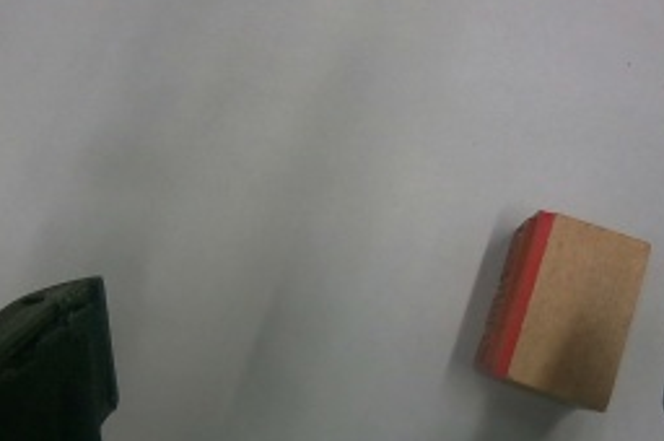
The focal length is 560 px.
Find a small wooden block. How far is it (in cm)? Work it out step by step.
Position in the image: (566, 312)
Edge pixels: (537, 391), (591, 223)
Apparent size = sqrt((591 - 537)**2 + (391 - 223)**2) = 176 px
Actual size ~ 3.4 cm
Distance from the camera = focal length * actual size / apparent size = 560 * 3.4 / 176 = 10.8 cm
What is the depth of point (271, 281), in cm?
12.8
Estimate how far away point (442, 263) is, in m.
0.126
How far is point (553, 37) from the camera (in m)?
0.132
